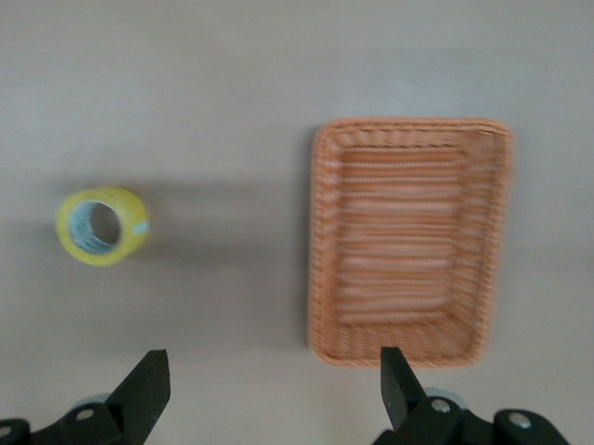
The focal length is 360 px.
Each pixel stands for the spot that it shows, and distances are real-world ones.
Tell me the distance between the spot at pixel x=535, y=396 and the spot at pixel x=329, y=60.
about 0.610m
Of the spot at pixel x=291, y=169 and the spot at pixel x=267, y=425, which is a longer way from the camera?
the spot at pixel x=267, y=425
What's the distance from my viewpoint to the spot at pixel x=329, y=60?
about 0.481m
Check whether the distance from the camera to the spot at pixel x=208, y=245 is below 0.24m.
no
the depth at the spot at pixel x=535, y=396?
about 0.573m
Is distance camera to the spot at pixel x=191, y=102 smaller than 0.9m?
yes
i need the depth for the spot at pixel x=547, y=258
about 0.526m
